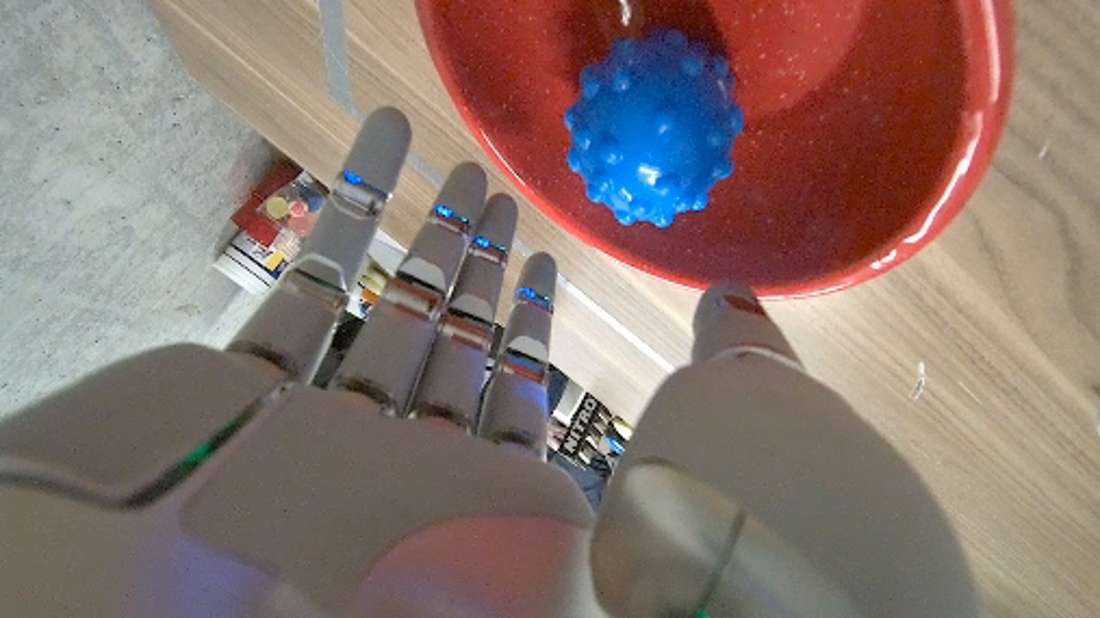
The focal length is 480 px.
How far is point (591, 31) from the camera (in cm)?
19.1
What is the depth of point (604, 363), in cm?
53.2
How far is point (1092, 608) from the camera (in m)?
0.34
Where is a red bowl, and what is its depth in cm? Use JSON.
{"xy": [493, 59], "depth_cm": 18.7}
